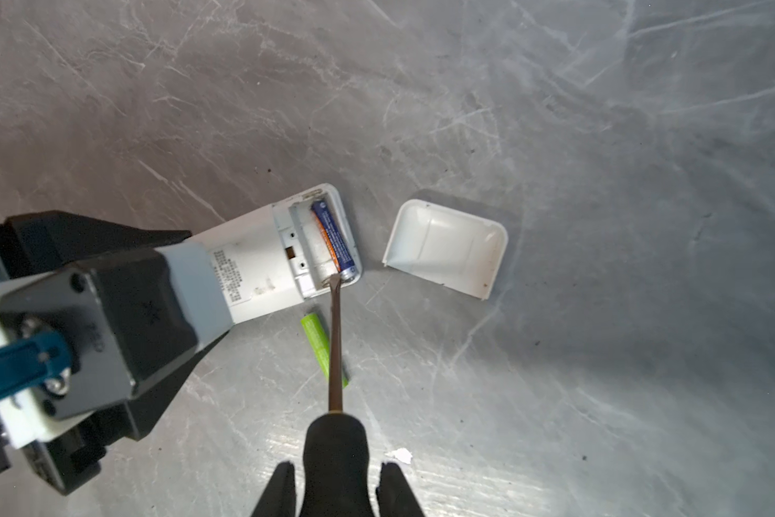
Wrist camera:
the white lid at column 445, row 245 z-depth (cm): 18
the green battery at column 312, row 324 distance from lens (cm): 20
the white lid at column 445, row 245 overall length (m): 0.06
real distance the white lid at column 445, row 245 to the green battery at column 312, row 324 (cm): 8
